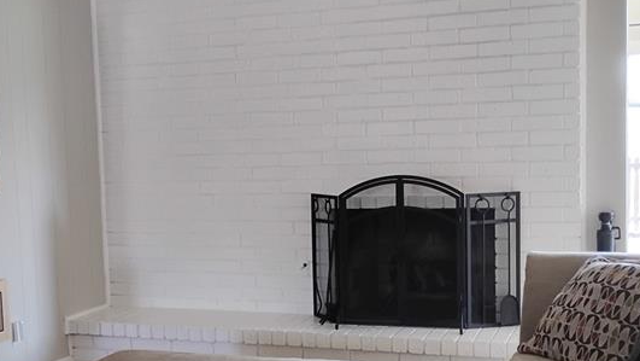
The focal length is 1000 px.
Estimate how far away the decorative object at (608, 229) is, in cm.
473.3
